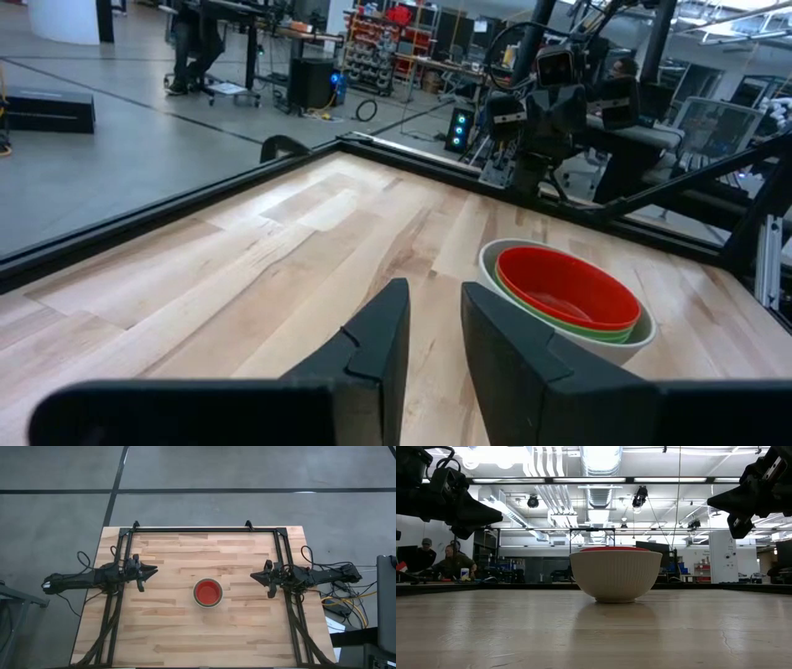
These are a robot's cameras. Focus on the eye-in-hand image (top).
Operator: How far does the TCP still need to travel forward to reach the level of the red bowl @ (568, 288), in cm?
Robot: The red bowl @ (568, 288) is 25.5 centimetres ahead.
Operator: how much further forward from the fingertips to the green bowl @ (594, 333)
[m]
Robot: Around 0.151 metres to go.
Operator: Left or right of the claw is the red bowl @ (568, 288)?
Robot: Going by the photo, right.
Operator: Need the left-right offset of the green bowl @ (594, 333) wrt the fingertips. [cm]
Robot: For the green bowl @ (594, 333): 13.1 centimetres to the right.
